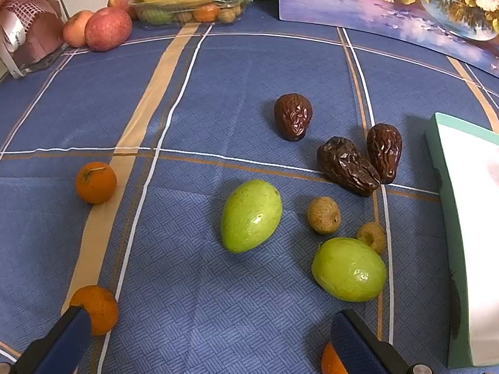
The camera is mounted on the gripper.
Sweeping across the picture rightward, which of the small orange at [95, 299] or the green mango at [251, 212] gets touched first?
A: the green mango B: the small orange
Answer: B: the small orange
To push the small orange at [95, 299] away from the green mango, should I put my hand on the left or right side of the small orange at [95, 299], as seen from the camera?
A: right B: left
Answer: A: right
